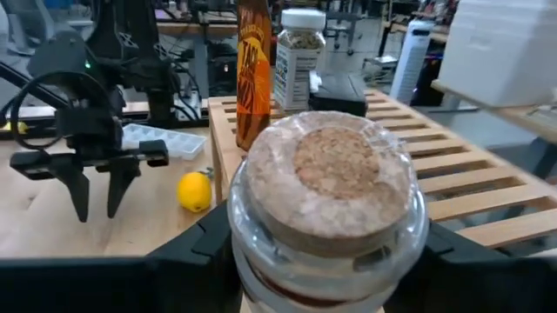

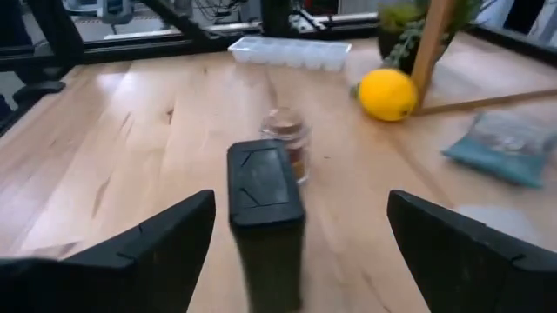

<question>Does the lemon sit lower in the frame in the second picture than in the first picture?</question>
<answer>no</answer>
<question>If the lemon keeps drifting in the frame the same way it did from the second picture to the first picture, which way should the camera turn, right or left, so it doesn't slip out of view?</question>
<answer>left</answer>
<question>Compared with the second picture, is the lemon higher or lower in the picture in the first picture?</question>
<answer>lower</answer>
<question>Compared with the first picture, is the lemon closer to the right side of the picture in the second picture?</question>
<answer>yes</answer>
